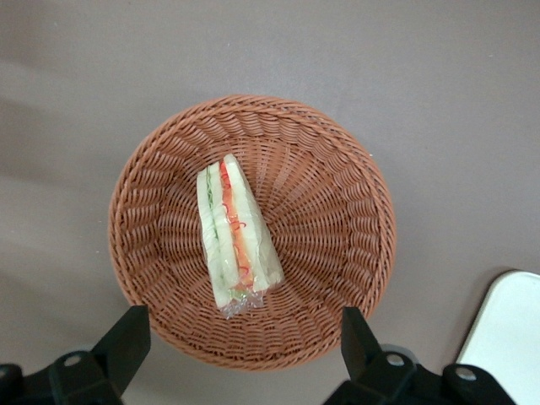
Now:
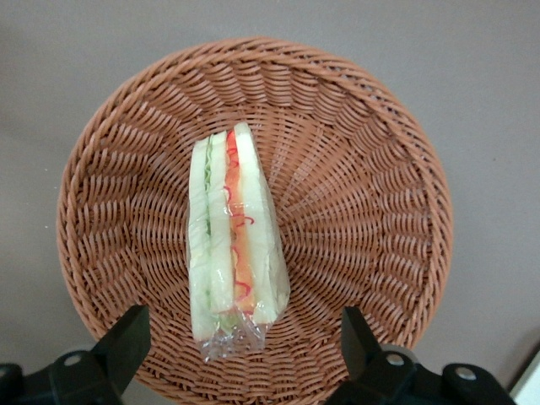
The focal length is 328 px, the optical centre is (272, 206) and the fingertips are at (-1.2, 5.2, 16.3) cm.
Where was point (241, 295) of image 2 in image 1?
[243, 274]
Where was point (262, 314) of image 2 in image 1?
[259, 284]
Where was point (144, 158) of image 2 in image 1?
[162, 189]
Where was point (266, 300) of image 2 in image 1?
[259, 275]
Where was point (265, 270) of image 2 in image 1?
[256, 256]
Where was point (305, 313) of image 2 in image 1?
[300, 287]
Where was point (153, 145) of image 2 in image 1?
[167, 179]
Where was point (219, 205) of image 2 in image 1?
[221, 217]
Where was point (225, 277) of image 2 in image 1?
[231, 264]
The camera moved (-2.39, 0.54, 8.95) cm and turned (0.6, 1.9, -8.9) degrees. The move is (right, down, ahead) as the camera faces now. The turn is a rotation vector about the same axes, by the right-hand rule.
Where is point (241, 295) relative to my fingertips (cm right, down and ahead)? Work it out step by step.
Match in image 1: (243, 274)
Lens distortion: small
Corrected for the turn = (243, 274) rotated by (-0.6, -1.9, 8.9) degrees = (221, 272)
Disparity in y = 272 - 295 = -23 px
Pixels from centre = 272 - 206 = 66 px
Depth = (focal length × move down - pixels from centre × move ahead) / disparity = (328 × 0.54 - 66 × 8.95) / (-23) = (177.12 - 590.7) / (-23) = -413.58 / (-23) = 18.0 cm
Right of the camera = (x - centre x) × depth / focal length = (241 - 272) × 18.0 / 328 = -1.7 cm
Down from the camera = (y - centre y) × depth / focal length = (295 - 206) × 18.0 / 328 = 4.9 cm
From the fingertips = (right, down, depth) - fingertips = (-1.7, 4.9, 18.0) - (-1.2, 5.2, 16.3) = (-0.5, -0.3, 1.7) cm
Between the fingers? no
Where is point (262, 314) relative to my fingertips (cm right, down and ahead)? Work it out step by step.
Match in image 1: (259, 284)
Lens distortion: small
Corrected for the turn = (259, 284) rotated by (-0.6, -1.9, 8.9) degrees = (236, 284)
Disparity in y = 284 - 314 = -30 px
Pixels from centre = 284 - 206 = 78 px
Depth = (focal length × move down - pixels from centre × move ahead) / disparity = (328 × 0.54 - 78 × 8.95) / (-30) = (177.12 - 698.1) / (-30) = -520.98 / (-30) = 17.4 cm
Right of the camera = (x - centre x) × depth / focal length = (262 - 272) × 17.4 / 328 = -0.5 cm
Down from the camera = (y - centre y) × depth / focal length = (314 - 206) × 17.4 / 328 = 5.7 cm
From the fingertips = (right, down, depth) - fingertips = (-0.5, 5.7, 17.4) - (-1.2, 5.2, 16.3) = (0.7, 0.5, 1.1) cm
Between the fingers? maybe
